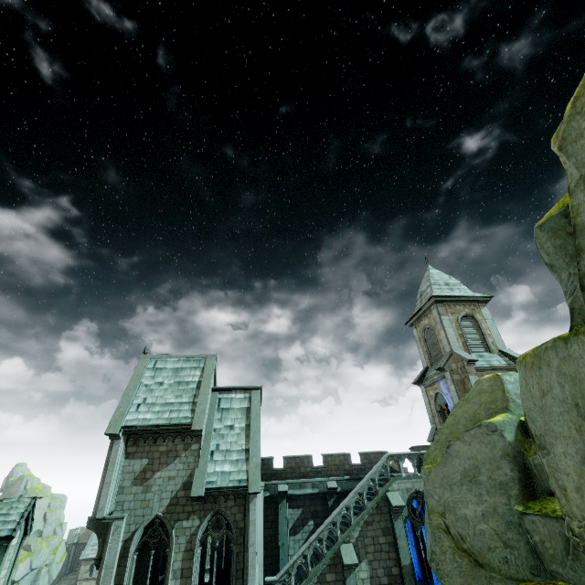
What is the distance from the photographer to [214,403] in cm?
2047

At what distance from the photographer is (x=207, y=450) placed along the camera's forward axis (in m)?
17.8

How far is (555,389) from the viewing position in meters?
3.59

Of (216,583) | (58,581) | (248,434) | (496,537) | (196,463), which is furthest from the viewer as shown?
(58,581)

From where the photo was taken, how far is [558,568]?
229 inches

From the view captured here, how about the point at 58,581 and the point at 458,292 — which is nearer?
the point at 458,292

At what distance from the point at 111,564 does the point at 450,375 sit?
23.7 metres

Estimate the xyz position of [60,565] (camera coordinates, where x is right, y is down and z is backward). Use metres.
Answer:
(-44.46, 52.35, -56.12)

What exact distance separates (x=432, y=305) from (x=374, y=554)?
18.7 meters

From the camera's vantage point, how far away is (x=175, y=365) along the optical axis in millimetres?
21500

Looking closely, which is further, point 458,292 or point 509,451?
point 458,292

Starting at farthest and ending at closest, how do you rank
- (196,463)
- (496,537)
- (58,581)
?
(58,581) → (196,463) → (496,537)

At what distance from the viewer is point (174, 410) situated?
18.4 meters

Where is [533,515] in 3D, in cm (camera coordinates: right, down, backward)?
(533, 493, -647)

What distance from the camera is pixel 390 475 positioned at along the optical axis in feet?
60.9

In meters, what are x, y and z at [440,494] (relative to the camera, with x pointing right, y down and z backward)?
(4.42, 6.06, -8.76)

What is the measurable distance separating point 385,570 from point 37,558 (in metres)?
72.9

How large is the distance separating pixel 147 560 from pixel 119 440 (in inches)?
376

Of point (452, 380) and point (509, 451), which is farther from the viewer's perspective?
point (452, 380)

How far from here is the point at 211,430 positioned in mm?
18844

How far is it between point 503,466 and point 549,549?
185 cm

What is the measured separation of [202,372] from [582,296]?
2128cm

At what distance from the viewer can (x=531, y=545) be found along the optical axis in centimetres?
666
